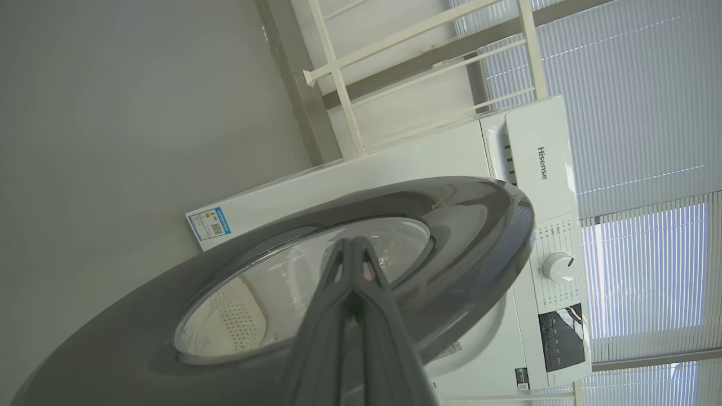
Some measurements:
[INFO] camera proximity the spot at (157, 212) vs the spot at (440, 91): the spot at (157, 212)
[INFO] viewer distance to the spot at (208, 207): 62.2 cm
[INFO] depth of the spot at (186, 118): 74.2 cm
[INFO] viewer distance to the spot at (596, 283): 128.9 cm
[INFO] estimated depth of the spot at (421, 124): 123.8 cm
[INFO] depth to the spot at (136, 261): 54.0 cm
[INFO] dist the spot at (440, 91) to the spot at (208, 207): 101.8 cm
